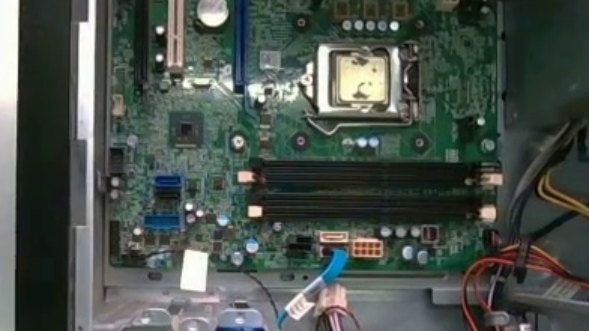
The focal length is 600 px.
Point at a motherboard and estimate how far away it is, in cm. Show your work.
Position in the image: (304, 44)
Edges: (110, 75), (496, 81)
Size in the image = √((496 - 110)² + (81 - 75)²) = 386 px
Physical size ≈ 24.7 cm
Depth = focal length · physical size / size in the image = 600 · 24.7 / 386 = 38.4 cm
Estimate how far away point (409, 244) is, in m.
0.37
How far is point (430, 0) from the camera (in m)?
0.38
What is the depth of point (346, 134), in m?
0.38
